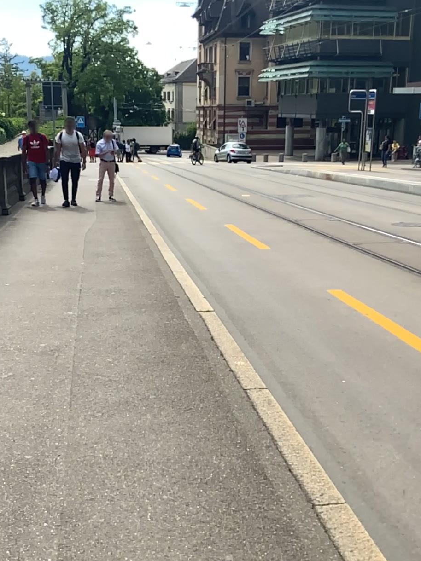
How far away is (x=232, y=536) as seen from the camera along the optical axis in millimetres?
2697

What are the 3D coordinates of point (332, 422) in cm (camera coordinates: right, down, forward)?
(68, 79, 410)

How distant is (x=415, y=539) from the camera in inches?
114

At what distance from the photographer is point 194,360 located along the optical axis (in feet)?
16.0

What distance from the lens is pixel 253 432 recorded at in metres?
3.69

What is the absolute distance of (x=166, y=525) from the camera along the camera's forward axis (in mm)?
2758

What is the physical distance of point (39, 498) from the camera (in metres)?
2.93

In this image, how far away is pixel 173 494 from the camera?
300 centimetres

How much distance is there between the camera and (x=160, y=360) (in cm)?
482

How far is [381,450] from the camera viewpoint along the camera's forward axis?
3.74m
